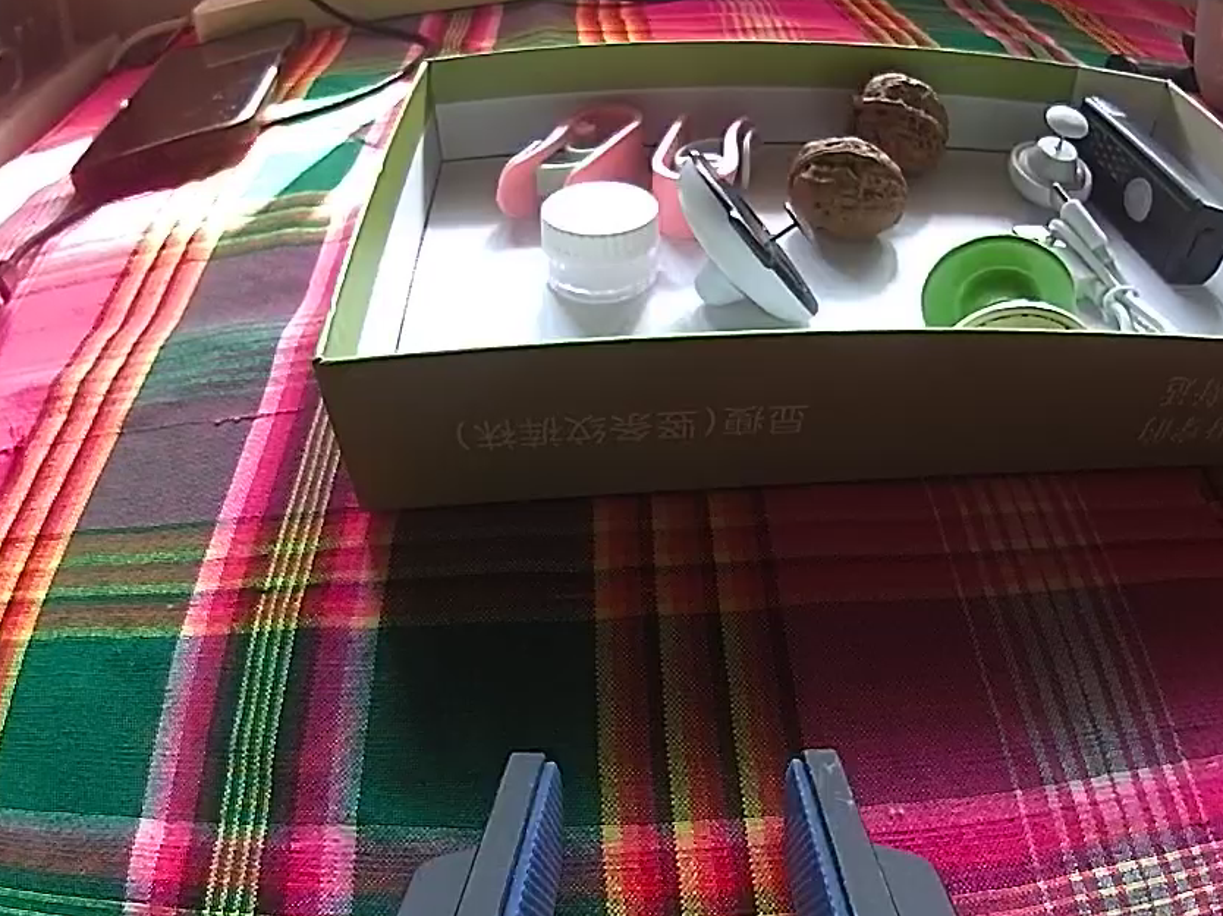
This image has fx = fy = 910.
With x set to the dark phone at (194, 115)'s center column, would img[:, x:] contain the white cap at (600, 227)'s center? yes
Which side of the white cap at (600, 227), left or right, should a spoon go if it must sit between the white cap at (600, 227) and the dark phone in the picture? left
